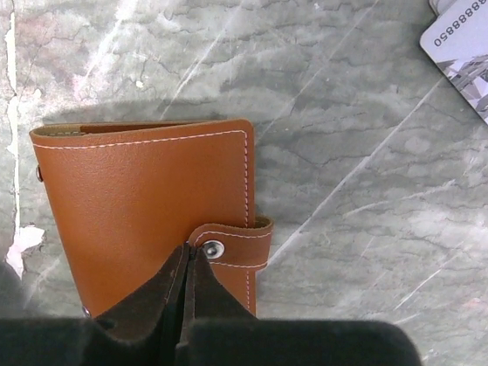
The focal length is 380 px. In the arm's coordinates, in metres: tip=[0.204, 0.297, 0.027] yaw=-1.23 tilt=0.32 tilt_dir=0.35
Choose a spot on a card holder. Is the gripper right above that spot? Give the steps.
Card holder: at (148, 182)
Going straight down, the gripper lands at: (190, 225)
Offset right in the picture ≈ -0.013 m
Offset up in the picture ≈ 0.031 m
Picture right, in the arm's axes = (cos(yaw), sin(yaw)) = (cos(-1.23), sin(-1.23)) = (0.334, -0.942)
Picture up, in the arm's axes = (-sin(yaw), cos(yaw)) = (0.942, 0.334)
Move = offset right × picture right + offset up × picture up = -0.013 × (0.334, -0.942) + 0.031 × (0.942, 0.334) = (0.025, 0.023) m
New position = tip + move = (0.204, 0.297) + (0.025, 0.023) = (0.229, 0.320) m
Length of the move = √(0.025² + 0.023²) = 0.034 m
Lined up (within 0.02 m)? 0.034 ≥ 0.02, so no
